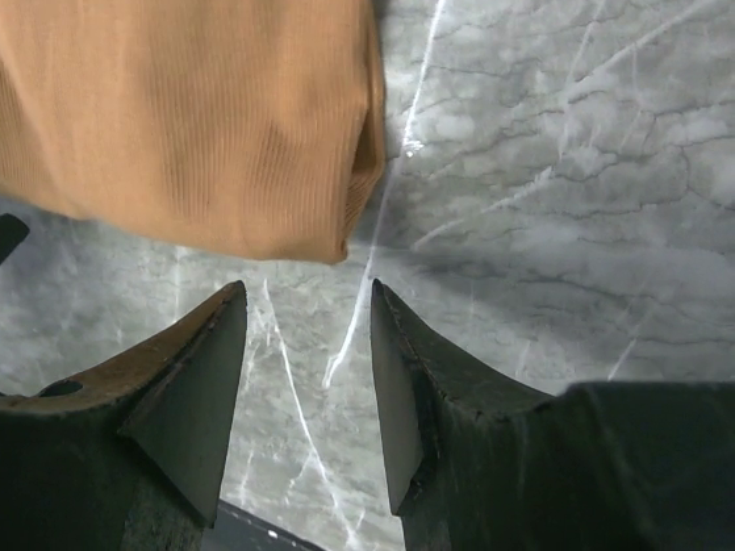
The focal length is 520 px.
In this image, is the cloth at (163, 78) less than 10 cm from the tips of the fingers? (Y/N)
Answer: Y.
